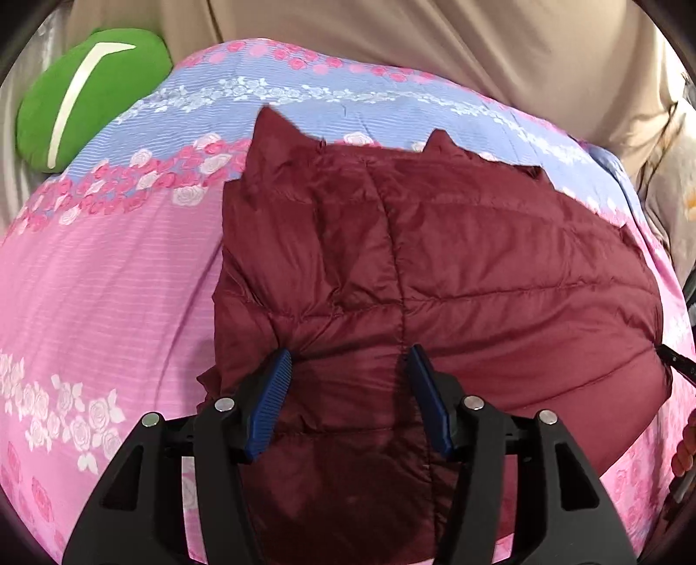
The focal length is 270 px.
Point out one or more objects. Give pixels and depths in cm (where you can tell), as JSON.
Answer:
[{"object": "dark red quilted puffer jacket", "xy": [435, 269], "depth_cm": 13.3}, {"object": "green cushion", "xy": [87, 91]}]

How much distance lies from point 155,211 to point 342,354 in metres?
0.221

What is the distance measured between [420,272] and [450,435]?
8.3cm

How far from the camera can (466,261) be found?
135mm

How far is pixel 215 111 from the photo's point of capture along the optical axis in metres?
0.292

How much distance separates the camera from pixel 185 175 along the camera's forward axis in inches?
9.09

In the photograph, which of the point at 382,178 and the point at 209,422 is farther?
the point at 382,178

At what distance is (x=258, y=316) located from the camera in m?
0.122

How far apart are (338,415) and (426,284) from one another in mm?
75

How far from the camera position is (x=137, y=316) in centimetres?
14.0

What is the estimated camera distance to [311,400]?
11.0cm

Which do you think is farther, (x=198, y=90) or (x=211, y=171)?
(x=198, y=90)

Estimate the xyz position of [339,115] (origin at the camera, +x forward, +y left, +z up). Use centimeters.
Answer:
(31.7, 1.1, 23.3)

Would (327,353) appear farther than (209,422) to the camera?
Yes

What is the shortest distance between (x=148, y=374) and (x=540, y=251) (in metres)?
0.256

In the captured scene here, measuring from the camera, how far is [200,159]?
24.6cm

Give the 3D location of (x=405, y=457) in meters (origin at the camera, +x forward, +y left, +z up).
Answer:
(0.097, -0.025, -0.075)

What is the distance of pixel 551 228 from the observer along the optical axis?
0.508 feet
